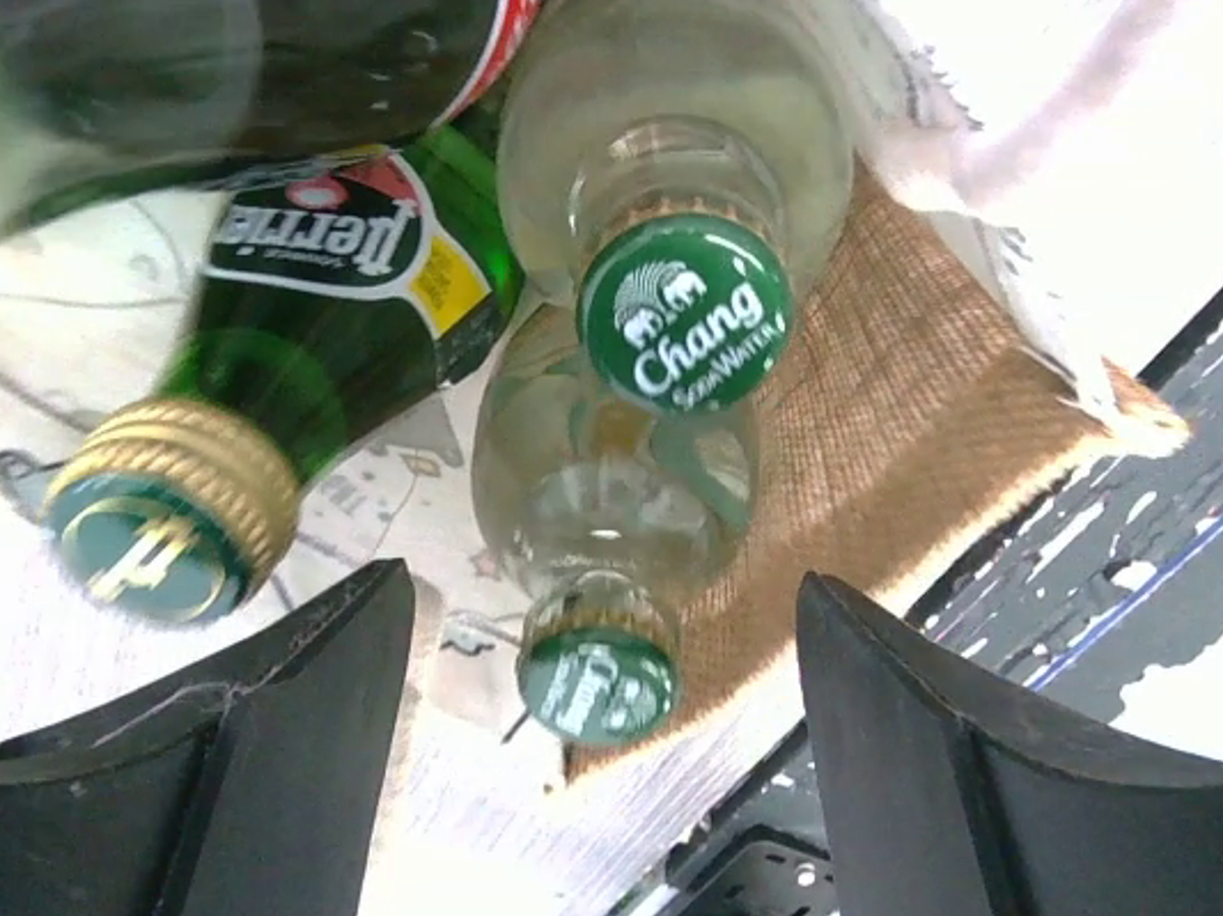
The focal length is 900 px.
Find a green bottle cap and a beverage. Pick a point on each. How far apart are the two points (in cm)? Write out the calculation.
Green bottle cap: pixel (684, 297), depth ≈ 10.6 cm
Beverage: pixel (611, 503), depth ≈ 16.7 cm
Gap in the image plane ≈ 2.7 cm
Depth gap = 16.7 - 10.6 = 6.1 cm
Distance = √(gap in the image plane² + depth gap²) = √(2.7² + 6.1²) = 6.7 cm
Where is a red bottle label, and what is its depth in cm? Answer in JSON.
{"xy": [510, 28], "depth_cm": 11.6}
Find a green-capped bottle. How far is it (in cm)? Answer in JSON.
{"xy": [363, 285], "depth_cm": 14.7}
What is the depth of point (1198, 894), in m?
0.053
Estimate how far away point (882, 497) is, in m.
0.165
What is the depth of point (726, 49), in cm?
13.5
